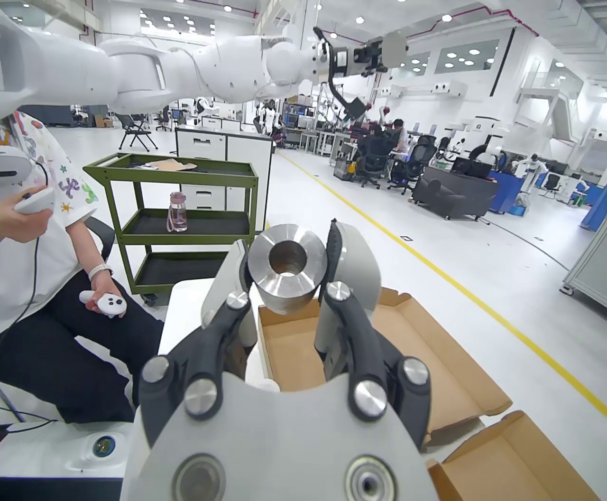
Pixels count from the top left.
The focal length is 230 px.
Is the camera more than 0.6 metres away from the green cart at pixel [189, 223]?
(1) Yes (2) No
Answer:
(1)
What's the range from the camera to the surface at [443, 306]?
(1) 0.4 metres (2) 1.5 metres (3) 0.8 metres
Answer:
(2)
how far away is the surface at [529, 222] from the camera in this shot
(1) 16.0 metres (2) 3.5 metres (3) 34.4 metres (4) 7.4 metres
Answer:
(2)
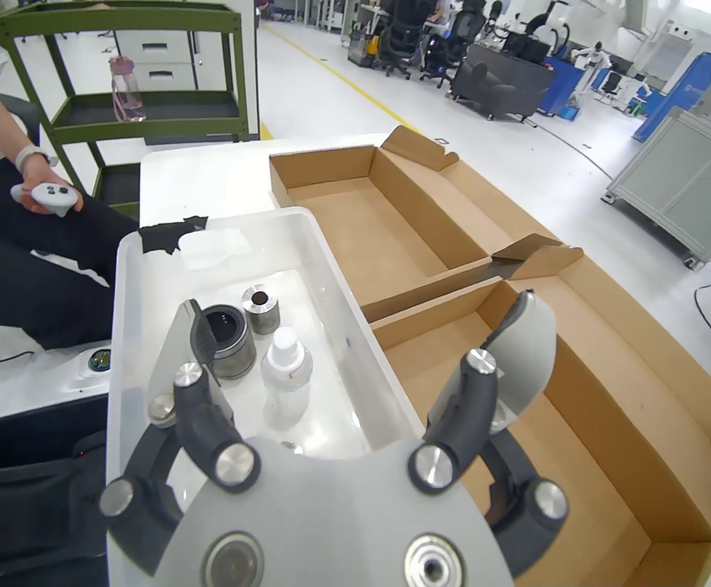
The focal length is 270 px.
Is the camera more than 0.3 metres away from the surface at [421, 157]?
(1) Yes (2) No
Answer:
(1)
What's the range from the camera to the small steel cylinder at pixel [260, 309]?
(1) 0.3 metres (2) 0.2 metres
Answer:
(1)
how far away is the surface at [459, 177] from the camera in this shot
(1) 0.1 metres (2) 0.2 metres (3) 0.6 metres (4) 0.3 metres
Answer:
(3)
